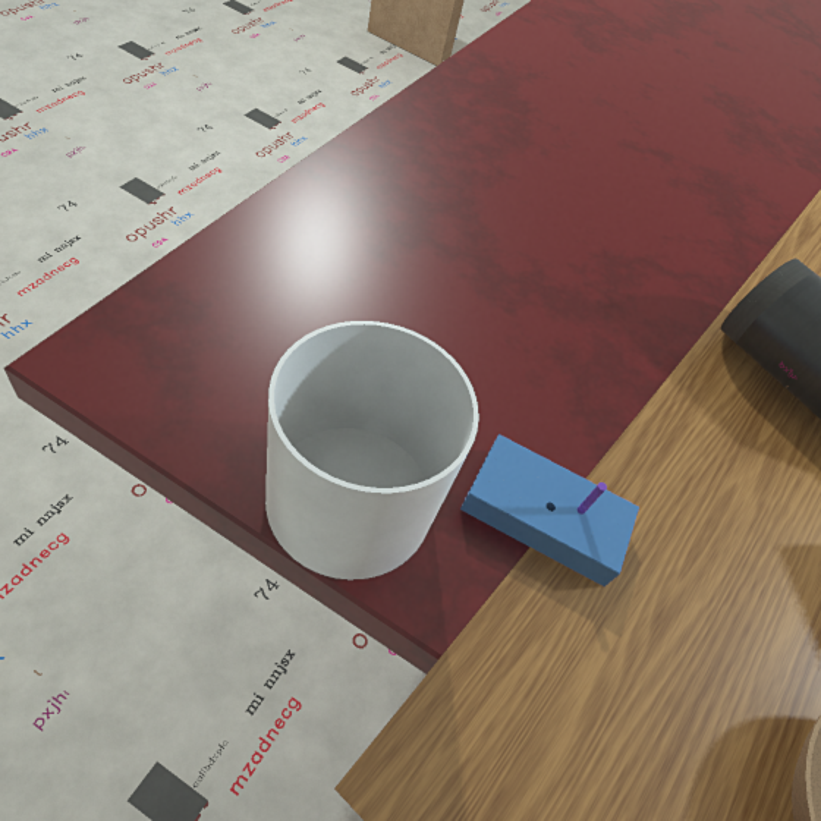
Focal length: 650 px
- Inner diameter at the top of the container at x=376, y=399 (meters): 0.079 m
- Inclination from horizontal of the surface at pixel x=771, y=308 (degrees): 60 degrees
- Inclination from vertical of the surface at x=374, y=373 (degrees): 0 degrees
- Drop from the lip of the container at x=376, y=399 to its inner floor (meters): 0.080 m
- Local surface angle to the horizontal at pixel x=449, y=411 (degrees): 90 degrees
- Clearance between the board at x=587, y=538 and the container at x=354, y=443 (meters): 0.015 m
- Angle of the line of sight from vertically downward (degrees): 37 degrees
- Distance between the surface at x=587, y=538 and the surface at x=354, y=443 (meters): 0.126 m
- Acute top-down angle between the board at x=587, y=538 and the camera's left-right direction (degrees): 26 degrees
